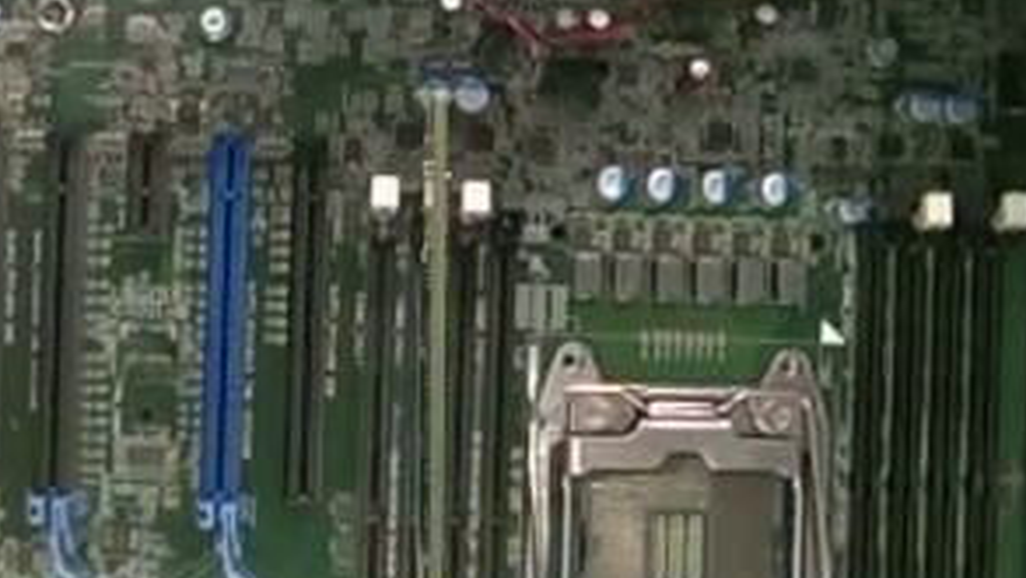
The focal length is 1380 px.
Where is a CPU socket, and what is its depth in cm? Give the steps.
Location: (684, 572)
Endpoints: (530, 544), (828, 544)
Apparent size = 828 - 530 = 298 px
Real size: about 7.6 cm
Depth = focal length * real size / apparent size = 1380 * 7.6 / 298 = 35.2 cm
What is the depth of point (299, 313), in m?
0.344
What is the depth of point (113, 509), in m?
0.346
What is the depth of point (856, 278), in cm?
35.2
